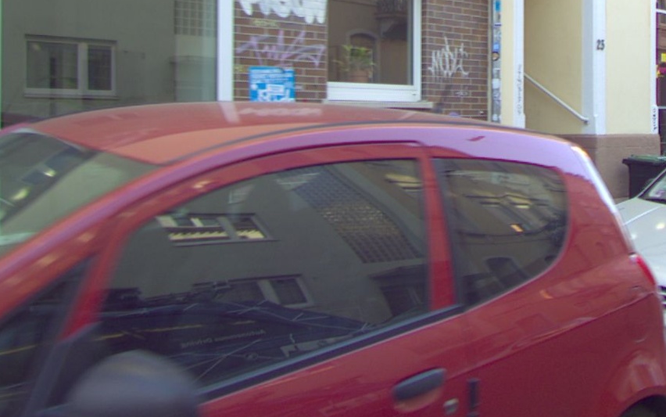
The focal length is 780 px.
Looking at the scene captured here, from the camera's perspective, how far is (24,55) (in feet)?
34.0

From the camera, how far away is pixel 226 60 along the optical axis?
5.96 meters

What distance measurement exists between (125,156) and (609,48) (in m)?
8.19

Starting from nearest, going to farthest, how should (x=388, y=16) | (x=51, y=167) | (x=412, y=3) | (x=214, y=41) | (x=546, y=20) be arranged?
(x=51, y=167) → (x=214, y=41) → (x=412, y=3) → (x=388, y=16) → (x=546, y=20)

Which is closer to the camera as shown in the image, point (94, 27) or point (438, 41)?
point (438, 41)

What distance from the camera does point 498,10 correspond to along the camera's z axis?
750cm

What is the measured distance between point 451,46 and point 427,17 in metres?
0.40

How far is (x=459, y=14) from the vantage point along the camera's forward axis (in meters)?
7.36

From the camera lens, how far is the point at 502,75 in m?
7.57

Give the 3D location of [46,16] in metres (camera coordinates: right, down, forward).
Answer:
(-3.83, -2.49, 10.47)

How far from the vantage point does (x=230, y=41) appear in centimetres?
596

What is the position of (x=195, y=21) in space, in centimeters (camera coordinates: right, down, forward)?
(-115, -152, 650)

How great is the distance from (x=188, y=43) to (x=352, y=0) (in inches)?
128

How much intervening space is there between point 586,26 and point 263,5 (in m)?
4.58

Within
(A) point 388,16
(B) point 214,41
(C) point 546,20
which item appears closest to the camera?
(B) point 214,41

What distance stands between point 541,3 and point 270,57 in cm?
464

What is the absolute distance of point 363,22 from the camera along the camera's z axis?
29.9 feet

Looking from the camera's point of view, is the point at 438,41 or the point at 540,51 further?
the point at 540,51

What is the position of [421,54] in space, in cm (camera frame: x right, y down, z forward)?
(85, -140, 723)

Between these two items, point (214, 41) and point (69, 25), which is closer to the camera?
point (214, 41)

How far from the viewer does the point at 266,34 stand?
6.11m

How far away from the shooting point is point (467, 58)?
24.5ft

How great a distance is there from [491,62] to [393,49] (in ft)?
4.46
